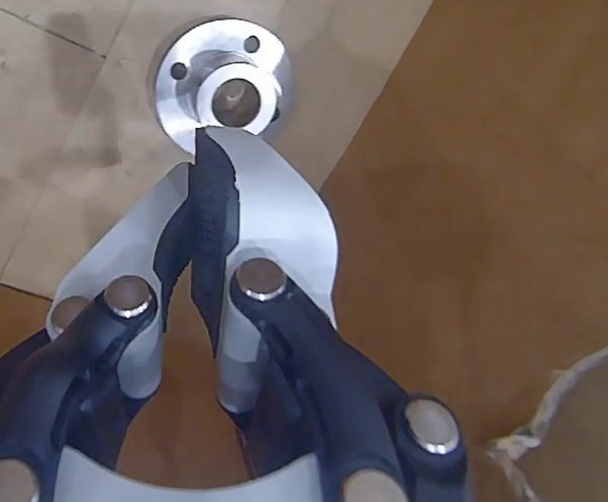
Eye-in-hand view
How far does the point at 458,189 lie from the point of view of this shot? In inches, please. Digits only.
6.9
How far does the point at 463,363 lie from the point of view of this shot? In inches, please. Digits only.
6.1
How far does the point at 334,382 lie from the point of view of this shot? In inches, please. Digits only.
3.0
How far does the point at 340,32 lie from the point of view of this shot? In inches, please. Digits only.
7.7
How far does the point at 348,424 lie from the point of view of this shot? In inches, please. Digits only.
2.8
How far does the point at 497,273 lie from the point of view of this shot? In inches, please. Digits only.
6.1
